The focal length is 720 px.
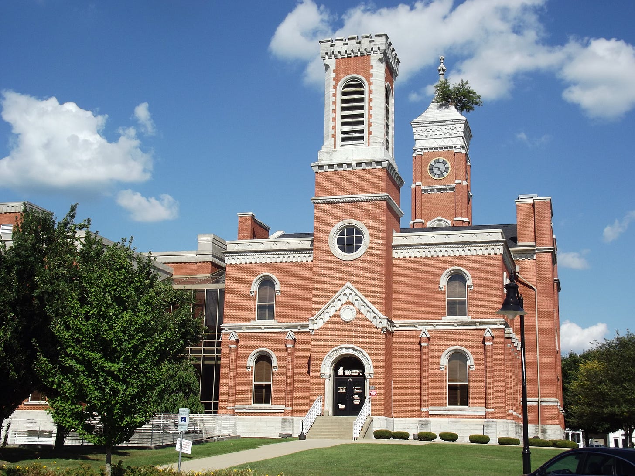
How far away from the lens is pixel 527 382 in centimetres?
4222

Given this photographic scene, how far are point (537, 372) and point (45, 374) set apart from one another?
94.9 ft

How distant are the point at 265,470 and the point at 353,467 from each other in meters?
2.86

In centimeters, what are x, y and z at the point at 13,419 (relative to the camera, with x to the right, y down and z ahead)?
(-1755, 1047, 4175)

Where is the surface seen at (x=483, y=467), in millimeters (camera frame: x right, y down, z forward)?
(5478, 7600, 23922)

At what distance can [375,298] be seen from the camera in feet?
122

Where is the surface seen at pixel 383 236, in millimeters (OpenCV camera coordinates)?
(3474, -80, 38000)

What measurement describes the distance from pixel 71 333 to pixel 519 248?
99.0 feet

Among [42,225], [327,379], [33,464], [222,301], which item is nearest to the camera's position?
[33,464]

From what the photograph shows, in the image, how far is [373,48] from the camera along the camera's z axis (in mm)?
40500

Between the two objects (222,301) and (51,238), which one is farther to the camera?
(222,301)

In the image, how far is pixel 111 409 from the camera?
2064 centimetres

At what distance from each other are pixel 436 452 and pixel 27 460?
14.9 metres

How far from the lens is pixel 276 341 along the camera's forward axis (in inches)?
1565

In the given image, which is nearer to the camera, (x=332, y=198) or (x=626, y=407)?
(x=332, y=198)

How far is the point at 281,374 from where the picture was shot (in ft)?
129

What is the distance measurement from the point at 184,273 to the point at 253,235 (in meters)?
8.37

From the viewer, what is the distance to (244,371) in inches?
1570

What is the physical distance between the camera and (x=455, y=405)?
1447 inches

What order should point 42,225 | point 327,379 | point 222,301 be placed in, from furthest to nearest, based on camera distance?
point 222,301 > point 327,379 > point 42,225

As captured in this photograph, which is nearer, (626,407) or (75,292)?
(75,292)

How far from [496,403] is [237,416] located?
1363 centimetres

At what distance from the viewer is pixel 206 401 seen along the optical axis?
4372 centimetres
